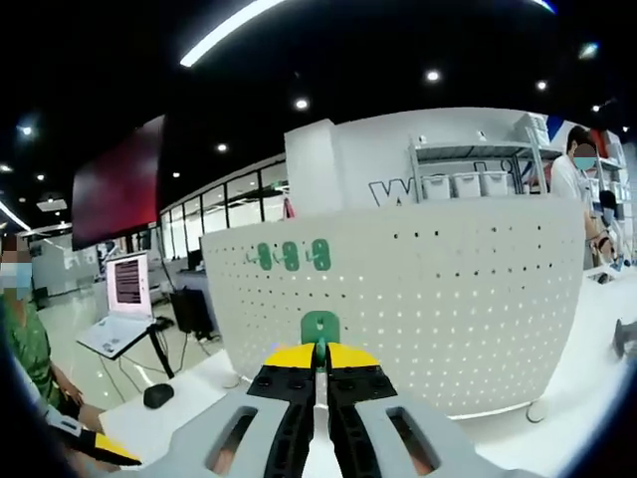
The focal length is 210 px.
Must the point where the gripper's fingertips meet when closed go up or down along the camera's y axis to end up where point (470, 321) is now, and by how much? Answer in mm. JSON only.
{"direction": "down", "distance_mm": 43}

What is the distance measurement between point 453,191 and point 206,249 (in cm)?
215.4

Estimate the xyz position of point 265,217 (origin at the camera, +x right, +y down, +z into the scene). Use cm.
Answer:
(-106.8, -55.1, 386.1)

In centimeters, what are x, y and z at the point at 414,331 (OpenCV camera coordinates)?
(12.5, 11.4, 24.9)

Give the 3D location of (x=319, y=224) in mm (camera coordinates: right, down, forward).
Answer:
(-2, -30, 286)

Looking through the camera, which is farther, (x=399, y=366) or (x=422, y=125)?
(x=422, y=125)

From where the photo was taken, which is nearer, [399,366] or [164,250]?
[399,366]

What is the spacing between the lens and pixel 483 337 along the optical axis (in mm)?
205

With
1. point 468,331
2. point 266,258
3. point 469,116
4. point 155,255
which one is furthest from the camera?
point 155,255

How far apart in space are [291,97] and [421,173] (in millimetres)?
2043

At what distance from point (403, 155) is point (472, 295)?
8.458 ft

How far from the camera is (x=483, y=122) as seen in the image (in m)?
1.76

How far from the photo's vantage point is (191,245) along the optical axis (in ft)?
15.80

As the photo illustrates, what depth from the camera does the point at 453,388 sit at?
227 millimetres

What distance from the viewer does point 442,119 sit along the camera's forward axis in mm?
2012

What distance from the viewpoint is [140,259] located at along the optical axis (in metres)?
0.53

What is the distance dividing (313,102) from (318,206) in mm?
1591

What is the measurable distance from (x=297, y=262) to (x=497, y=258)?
27.8 cm

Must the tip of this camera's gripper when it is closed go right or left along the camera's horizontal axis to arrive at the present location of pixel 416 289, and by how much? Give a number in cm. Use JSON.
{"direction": "right", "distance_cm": 10.8}

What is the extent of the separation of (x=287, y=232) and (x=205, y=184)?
17.039 ft

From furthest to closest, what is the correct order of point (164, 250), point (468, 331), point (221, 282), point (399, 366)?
point (164, 250) → point (221, 282) → point (399, 366) → point (468, 331)

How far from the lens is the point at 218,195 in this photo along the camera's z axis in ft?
14.43

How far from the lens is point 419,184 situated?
1783 millimetres

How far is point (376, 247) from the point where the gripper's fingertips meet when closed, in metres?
0.15

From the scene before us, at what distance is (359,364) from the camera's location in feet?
0.27

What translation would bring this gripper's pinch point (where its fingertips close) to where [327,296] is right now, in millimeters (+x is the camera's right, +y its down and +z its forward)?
(-2, 16, 169)

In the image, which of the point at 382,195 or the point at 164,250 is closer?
the point at 382,195
